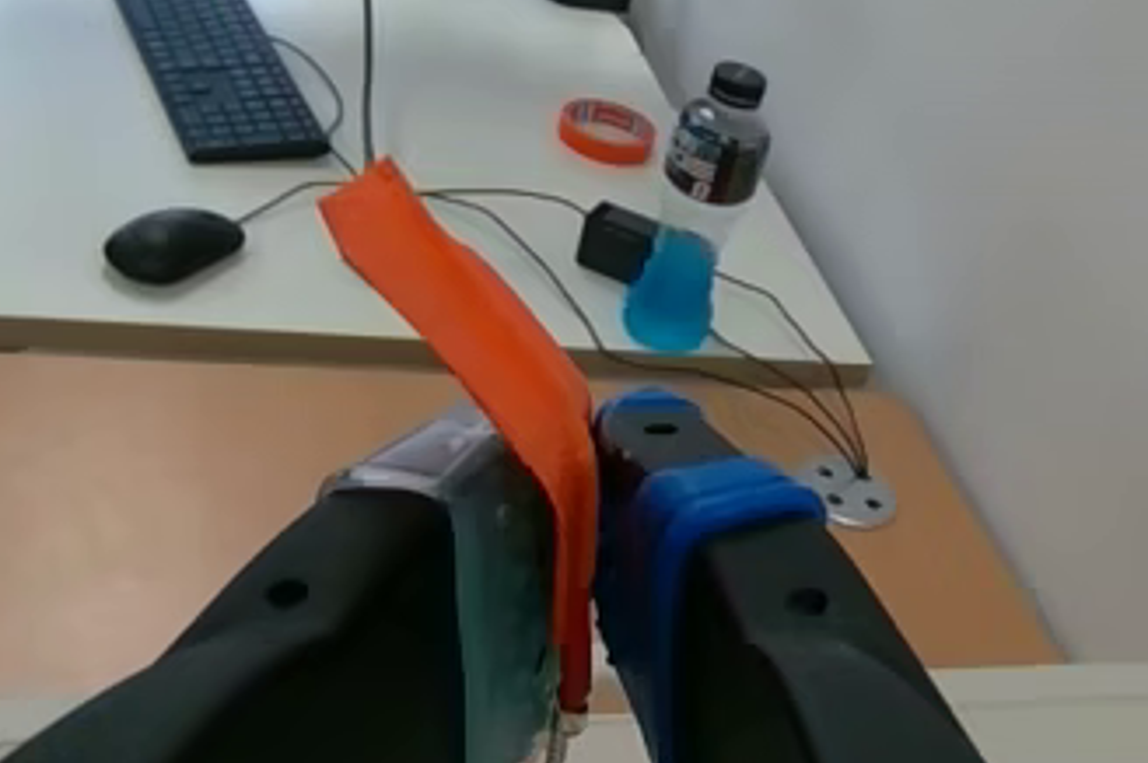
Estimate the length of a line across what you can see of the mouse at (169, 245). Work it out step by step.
Actual span ≈ 8.8 cm
Edges: (116, 272), (226, 217)
Apparent span = √((226 − 116)² + (272 − 217)²) = 123 px
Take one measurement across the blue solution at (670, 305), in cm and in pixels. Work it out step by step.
Actual span ≈ 9.4 cm
Edges: (659, 352), (689, 233)
Apparent span = √((689 − 659)² + (352 − 233)²) = 123 px
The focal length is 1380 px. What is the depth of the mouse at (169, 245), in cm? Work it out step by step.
Distance from the camera = focal length × actual span / apparent span = 1380 × 8.8 / 123 = 98.7 cm
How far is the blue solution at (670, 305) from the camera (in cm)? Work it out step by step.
Distance from the camera = focal length × actual span / apparent span = 1380 × 9.4 / 123 = 105.5 cm
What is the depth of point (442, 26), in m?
1.380
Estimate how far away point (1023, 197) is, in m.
0.971
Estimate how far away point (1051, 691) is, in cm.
55.3
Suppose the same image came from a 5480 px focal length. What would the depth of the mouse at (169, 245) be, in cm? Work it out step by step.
Distance from the camera = focal length × actual span / apparent span = 5480 × 8.8 / 123 = 392.1 cm
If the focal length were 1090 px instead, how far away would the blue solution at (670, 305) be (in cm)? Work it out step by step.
Distance from the camera = focal length × actual span / apparent span = 1090 × 9.4 / 123 = 83.3 cm
